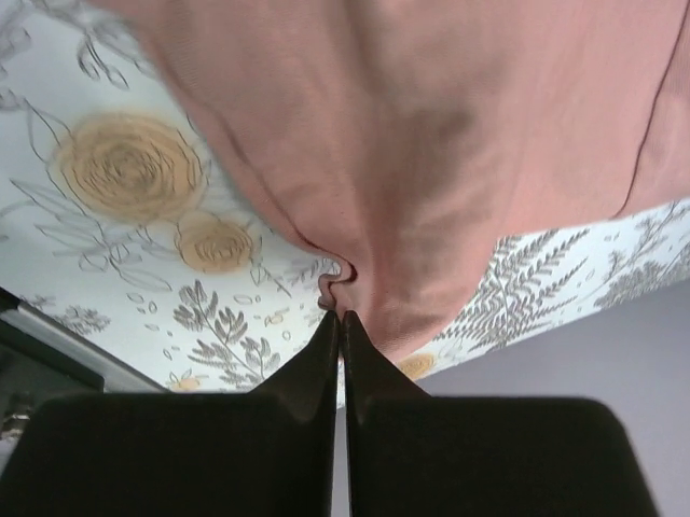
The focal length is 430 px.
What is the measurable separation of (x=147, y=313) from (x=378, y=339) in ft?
0.318

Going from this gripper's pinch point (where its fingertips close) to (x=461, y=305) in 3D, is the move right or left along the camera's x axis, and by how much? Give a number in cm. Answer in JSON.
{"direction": "right", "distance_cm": 5.1}

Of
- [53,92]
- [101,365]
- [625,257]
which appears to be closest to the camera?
[53,92]

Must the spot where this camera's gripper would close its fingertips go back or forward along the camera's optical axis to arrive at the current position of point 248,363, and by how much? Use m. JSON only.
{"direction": "forward", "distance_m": 0.076}

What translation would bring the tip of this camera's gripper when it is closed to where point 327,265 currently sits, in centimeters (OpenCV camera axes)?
(-0.6, -1.8, 3.0)

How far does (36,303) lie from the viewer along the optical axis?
153 millimetres

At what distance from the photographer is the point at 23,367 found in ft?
0.571

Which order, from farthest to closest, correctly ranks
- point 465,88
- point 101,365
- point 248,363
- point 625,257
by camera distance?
point 625,257 → point 248,363 → point 101,365 → point 465,88

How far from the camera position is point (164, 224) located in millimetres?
142

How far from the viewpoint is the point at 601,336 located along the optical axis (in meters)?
0.318

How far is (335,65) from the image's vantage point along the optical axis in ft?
0.381

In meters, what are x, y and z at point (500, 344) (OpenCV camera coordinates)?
(0.109, 0.057, 0.298)

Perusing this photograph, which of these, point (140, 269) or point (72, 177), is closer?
point (72, 177)

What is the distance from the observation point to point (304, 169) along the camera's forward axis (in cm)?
13.8

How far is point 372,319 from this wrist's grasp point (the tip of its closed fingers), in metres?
0.033

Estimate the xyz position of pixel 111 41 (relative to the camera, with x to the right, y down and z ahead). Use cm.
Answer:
(-5.5, -5.2, 9.8)

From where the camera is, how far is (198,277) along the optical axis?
165 mm

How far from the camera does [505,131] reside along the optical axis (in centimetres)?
13.7

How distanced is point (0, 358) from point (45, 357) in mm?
15

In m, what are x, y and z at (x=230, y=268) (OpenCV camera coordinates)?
(-0.045, 0.002, 0.166)

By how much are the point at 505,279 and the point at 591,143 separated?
9.1 centimetres

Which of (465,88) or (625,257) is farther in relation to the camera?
(625,257)

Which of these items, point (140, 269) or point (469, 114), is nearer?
point (469, 114)

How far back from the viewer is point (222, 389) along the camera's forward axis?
0.239 meters

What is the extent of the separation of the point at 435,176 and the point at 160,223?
94mm

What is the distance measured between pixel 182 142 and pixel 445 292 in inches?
4.36

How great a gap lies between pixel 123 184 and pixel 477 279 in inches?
5.26
